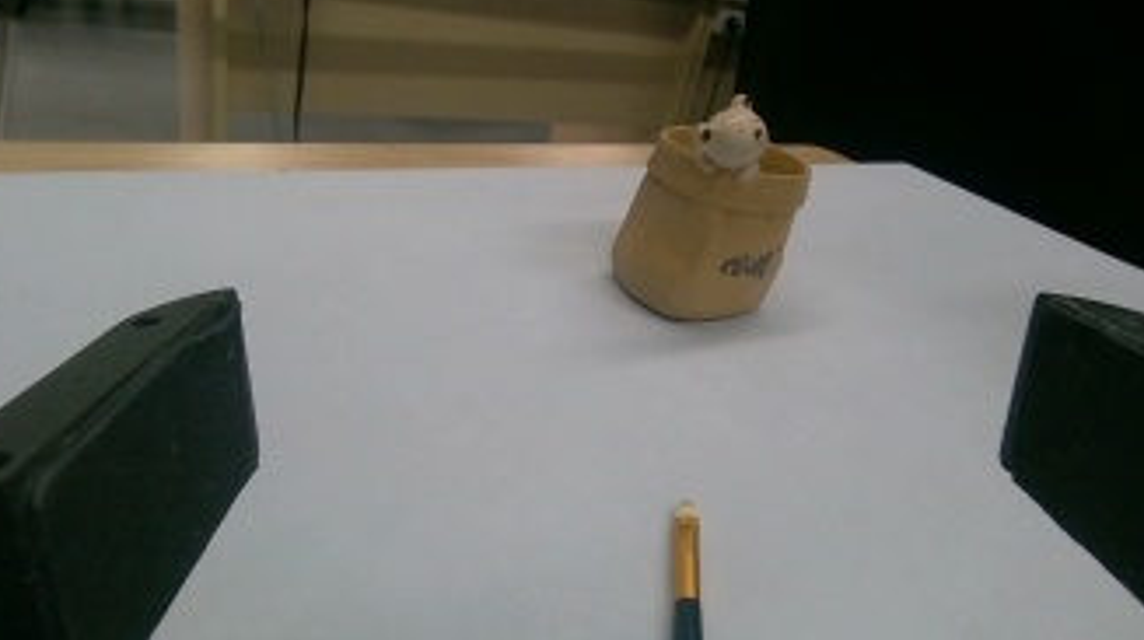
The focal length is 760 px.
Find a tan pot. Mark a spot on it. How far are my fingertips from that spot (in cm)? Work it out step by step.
Where the fingertips would meet: pixel (616, 321), depth ≈ 11.2 cm
Tan pot: pixel (701, 239), depth ≈ 34.7 cm
Forward = object depth − fingertip depth = 34.7 − 11.2 = 23.5 cm
Right of the fingertips ≈ 6.0 cm
Down from the fingertips ≈ -3.3 cm
Straight-line distance = √(forward² + right² + down²) = √(23.5² + 6.0² + (-3.3)²) = 24.5 cm
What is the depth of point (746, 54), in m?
1.64
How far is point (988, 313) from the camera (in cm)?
45.7
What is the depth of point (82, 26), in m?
3.11
